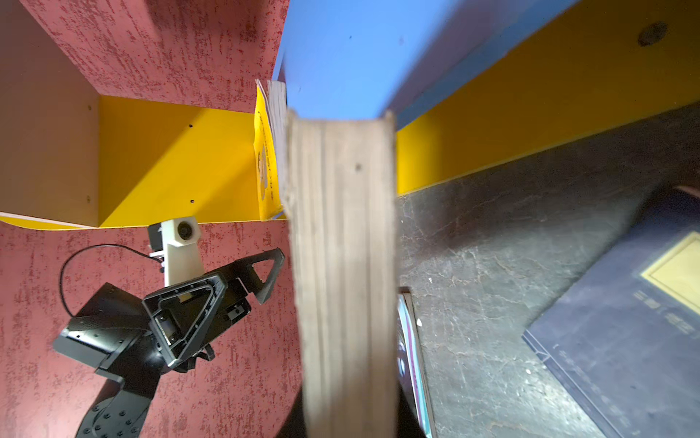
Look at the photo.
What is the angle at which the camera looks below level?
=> 26 deg.
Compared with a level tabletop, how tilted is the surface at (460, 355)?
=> 0 deg.
